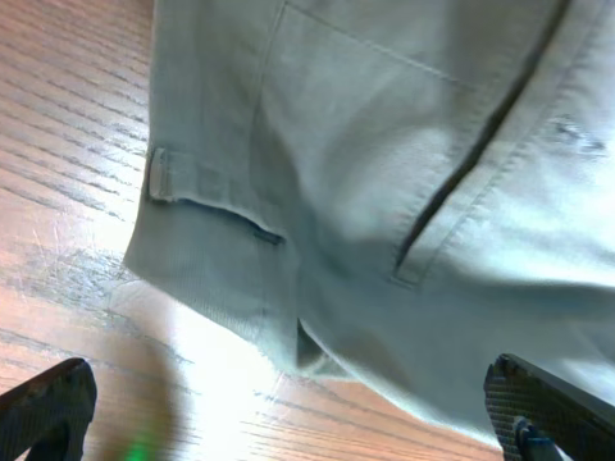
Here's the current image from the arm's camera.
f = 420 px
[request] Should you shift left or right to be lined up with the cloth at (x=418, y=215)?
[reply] right
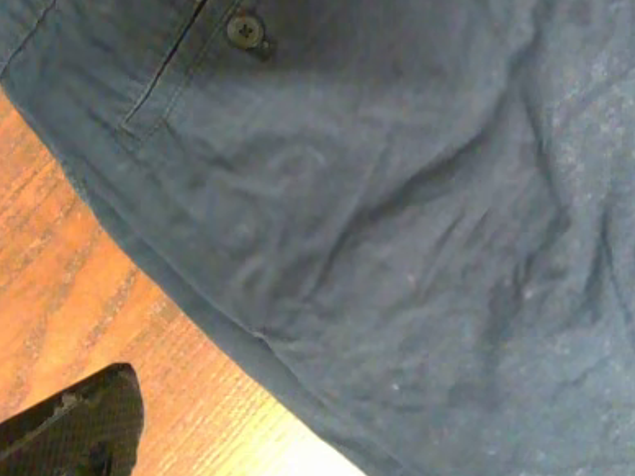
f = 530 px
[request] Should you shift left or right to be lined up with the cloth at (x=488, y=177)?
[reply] right
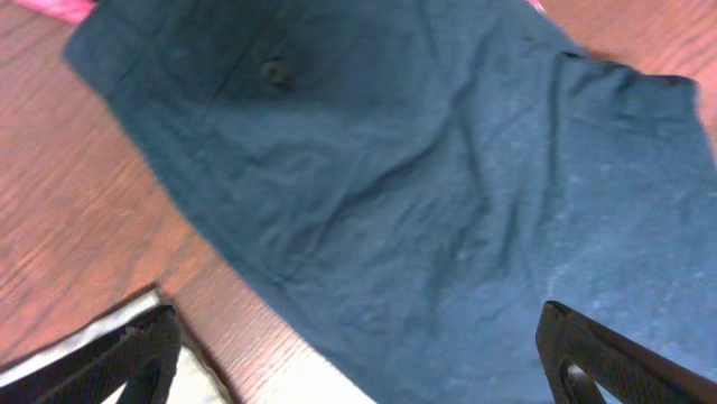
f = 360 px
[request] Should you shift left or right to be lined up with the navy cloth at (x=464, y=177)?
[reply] right
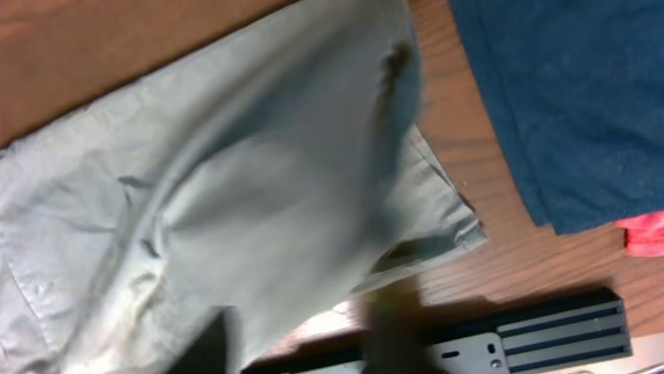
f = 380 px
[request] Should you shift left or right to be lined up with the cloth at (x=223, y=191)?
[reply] left
